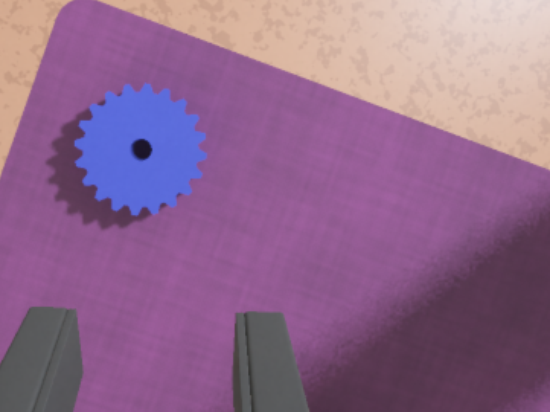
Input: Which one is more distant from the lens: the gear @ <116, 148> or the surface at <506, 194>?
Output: the surface at <506, 194>
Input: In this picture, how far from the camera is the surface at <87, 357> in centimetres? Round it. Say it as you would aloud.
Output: twenty-four centimetres
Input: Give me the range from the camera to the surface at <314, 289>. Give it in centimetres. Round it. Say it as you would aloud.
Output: twenty-six centimetres
